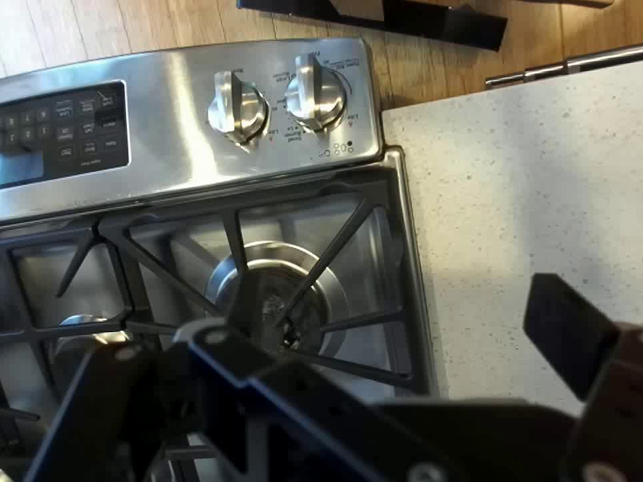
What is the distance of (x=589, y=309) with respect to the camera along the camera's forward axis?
5.43 inches

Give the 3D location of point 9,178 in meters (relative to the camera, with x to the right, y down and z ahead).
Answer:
(-0.313, -0.063, 0.480)

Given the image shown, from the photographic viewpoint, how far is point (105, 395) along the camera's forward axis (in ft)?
0.309

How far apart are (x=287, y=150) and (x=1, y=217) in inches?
11.77

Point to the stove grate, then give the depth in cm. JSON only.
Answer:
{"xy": [234, 237], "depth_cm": 43.2}

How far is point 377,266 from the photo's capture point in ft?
1.464

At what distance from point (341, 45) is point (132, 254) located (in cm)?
26.3

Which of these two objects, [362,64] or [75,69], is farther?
[75,69]

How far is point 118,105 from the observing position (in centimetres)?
45.8

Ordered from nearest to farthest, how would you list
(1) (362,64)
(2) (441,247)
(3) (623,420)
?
1. (3) (623,420)
2. (1) (362,64)
3. (2) (441,247)

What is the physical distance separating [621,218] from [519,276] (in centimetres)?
9.1

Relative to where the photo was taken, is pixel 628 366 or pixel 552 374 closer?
pixel 628 366

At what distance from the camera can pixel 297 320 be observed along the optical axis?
474 millimetres

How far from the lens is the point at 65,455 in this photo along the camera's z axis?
8.0cm

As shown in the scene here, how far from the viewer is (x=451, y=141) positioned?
0.423 m

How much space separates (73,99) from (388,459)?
19.72 inches

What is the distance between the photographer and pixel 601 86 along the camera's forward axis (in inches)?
15.53

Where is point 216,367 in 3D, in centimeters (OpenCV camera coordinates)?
(-2.3, 2.7, 10.5)
